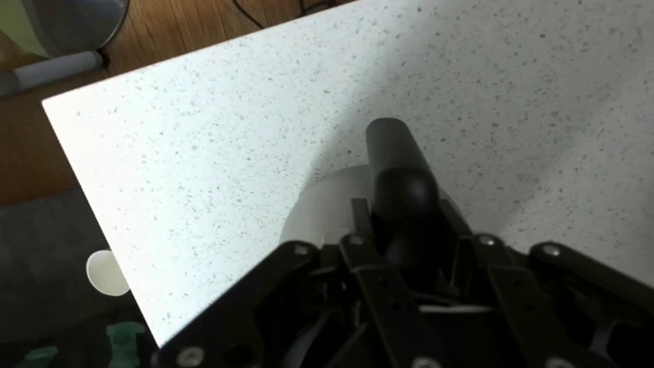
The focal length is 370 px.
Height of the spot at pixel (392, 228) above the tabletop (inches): 6.3
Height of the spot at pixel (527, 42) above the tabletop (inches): 0.0
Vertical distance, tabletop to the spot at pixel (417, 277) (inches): 6.4
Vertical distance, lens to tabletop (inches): 11.7
